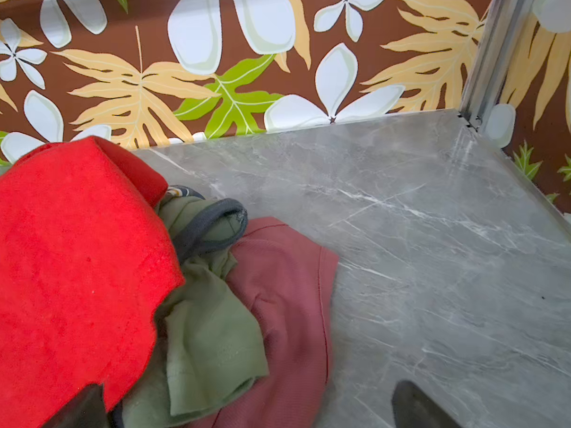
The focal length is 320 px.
**Question:** How far off is the surface at [340, 383] from whoever took this picture? Measure in centimetres. Tell me briefly.
**Answer:** Depth: 26.0 cm.

**Question:** For the log: distance between the surface at [193, 325] and the surface at [296, 312]? Measure in centimetres. Answer in a sentence.
**Answer:** That's roughly 9.7 cm.

**Question:** How far from the surface at [287, 220] is the surface at [536, 227]? Measure in centimetres. Answer in a sentence.
**Answer:** It comes to 25.5 cm.

**Question:** Could you check if the surface at [287, 220] is closer to the camera than 50 cm? (Y/N)
**Answer:** Y.

**Question:** How much farther off is the surface at [565, 245] than the surface at [296, 312]? Measure in centimetres. Answer in a sentence.
**Answer:** Depth difference is 9.0 cm.

